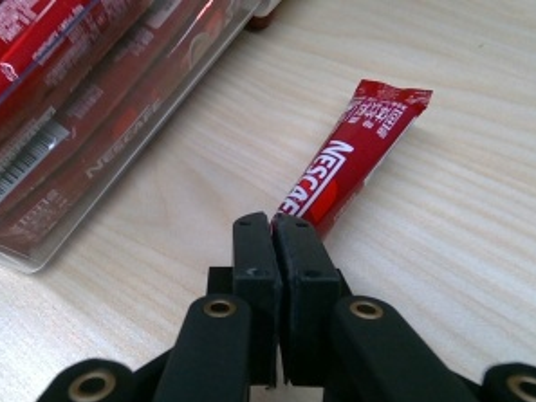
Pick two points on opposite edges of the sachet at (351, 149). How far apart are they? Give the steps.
Real size ~ 1.8 cm
Opposite edges: (330, 135), (375, 164)
Size in the image = sqrt((375 - 330)**2 + (164 - 135)**2) = 54 px
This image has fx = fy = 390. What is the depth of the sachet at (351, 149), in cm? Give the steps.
Depth = focal length * real size / size in the image = 390 * 1.8 / 54 = 13.0 cm
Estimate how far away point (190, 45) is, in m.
0.14
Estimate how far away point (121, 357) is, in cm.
12.7
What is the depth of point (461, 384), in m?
0.05
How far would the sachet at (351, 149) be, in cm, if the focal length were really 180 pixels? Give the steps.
Depth = focal length * real size / size in the image = 180 * 1.8 / 54 = 6.0 cm
